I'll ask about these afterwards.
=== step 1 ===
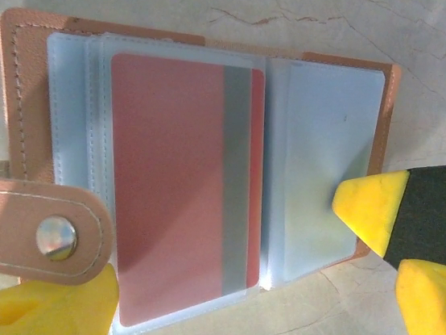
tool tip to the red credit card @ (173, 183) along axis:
2 centimeters.
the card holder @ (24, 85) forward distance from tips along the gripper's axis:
2 centimeters.
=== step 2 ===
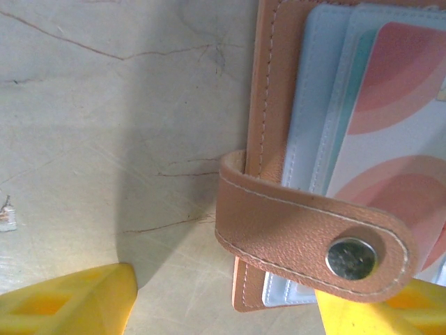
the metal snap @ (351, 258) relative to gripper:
Right: 2 centimeters, up: 4 centimeters, back: 3 centimeters.
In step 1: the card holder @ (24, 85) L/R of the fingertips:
Left.
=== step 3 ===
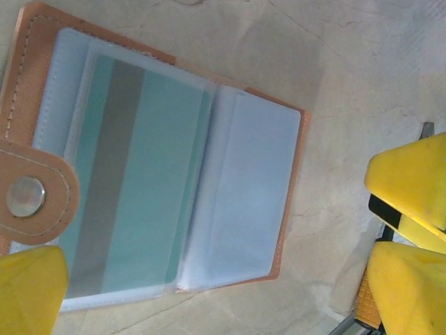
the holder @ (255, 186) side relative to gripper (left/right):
Right.
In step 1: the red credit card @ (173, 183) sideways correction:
Left: 3 centimeters.
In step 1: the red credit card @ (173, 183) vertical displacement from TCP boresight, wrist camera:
Up: 2 centimeters.
